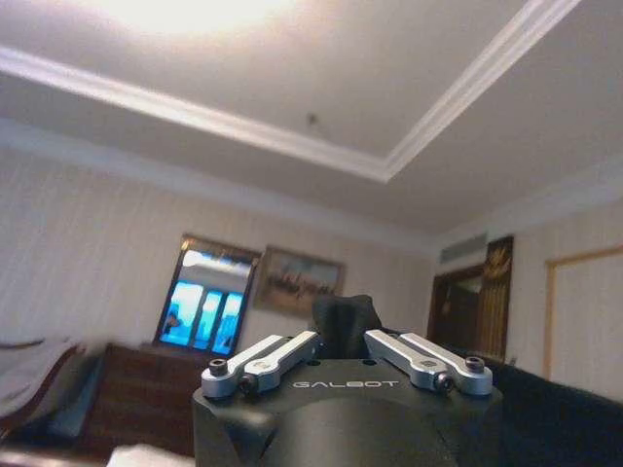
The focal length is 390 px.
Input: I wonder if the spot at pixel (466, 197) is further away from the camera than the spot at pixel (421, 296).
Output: No.
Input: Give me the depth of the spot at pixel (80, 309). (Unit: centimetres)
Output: 320
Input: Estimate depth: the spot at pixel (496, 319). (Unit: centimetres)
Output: 280
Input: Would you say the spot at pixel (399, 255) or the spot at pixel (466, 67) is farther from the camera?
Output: spot at pixel (399, 255)
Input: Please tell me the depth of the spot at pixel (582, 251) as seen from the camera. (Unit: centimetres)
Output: 225
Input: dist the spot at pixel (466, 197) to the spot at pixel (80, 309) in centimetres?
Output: 330
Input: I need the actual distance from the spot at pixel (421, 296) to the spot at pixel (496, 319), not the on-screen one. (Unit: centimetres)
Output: 113
